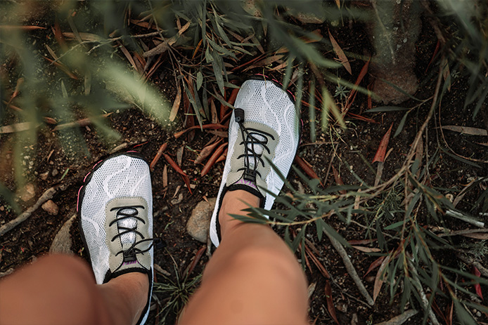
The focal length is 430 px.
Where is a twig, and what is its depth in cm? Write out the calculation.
Position in the image: (351, 269)
Endpoints: (325, 231), (372, 304)
Apparent size = √((372 - 325)² + (304 - 231)²) = 87 px
Physical size ≈ 13.5 cm
Depth = focal length × physical size / apparent size = 430 × 13.5 / 87 = 66.7 cm
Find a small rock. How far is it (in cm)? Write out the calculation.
Position in the image: (200, 220)
Endpoints: (195, 239), (209, 199)
Apparent size = √((209 - 195)² + (239 - 199)²) = 42 px
Physical size ≈ 6.7 cm
Depth = focal length × physical size / apparent size = 430 × 6.7 / 42 = 68.6 cm
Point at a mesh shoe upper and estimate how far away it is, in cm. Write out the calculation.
Position in the image: (268, 127)
Endpoints: (217, 245), (276, 86)
Apparent size = √((276 - 217)² + (245 - 86)²) = 170 px
Physical size ≈ 27.1 cm
Depth = focal length × physical size / apparent size = 430 × 27.1 / 170 = 68.5 cm
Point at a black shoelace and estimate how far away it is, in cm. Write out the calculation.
Position in the image: (251, 150)
Endpoints: (242, 109), (255, 182)
Apparent size = √((255 - 242)² + (182 - 109)²) = 74 px
Physical size ≈ 11.6 cm
Depth = focal length × physical size / apparent size = 430 × 11.6 / 74 = 67.4 cm
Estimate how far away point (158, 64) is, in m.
0.645
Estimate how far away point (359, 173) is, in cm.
66.8
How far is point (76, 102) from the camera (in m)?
0.644
